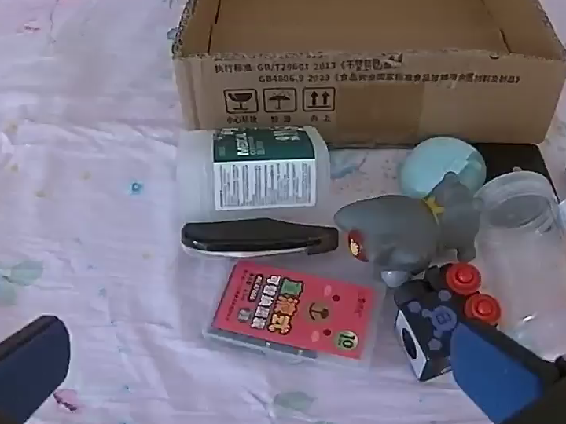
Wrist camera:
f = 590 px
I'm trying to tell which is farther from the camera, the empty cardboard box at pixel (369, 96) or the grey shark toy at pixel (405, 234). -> Of the empty cardboard box at pixel (369, 96) and the grey shark toy at pixel (405, 234), the more remote from the camera is the empty cardboard box.
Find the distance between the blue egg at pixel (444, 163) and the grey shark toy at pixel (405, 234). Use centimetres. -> Measured point to point, the blue egg at pixel (444, 163) and the grey shark toy at pixel (405, 234) are 7.8cm apart.
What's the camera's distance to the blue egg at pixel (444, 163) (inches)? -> Seen from the camera, the blue egg at pixel (444, 163) lies at a depth of 13.8in.
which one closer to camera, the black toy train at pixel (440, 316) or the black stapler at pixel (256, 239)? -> Comparing the black toy train at pixel (440, 316) and the black stapler at pixel (256, 239), the smaller distance from the camera belongs to the black toy train.
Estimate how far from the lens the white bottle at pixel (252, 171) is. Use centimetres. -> The estimated depth of the white bottle at pixel (252, 171) from the camera is 30.8cm.
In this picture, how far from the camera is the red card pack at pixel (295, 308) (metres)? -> The range from the camera to the red card pack at pixel (295, 308) is 0.298m.
